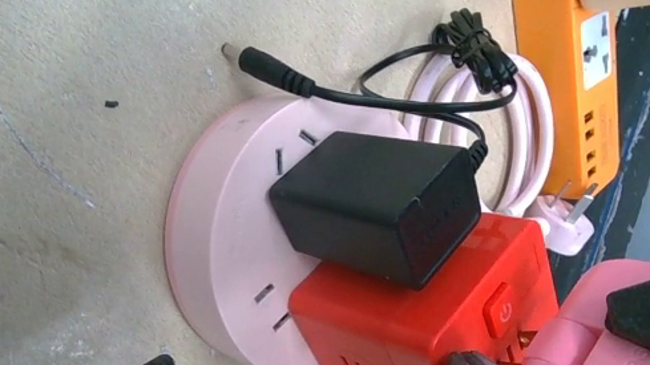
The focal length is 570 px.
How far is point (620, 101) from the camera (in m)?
0.388
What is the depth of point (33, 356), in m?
0.162
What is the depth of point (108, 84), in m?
0.163
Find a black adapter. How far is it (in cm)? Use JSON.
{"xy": [375, 202], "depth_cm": 14.9}
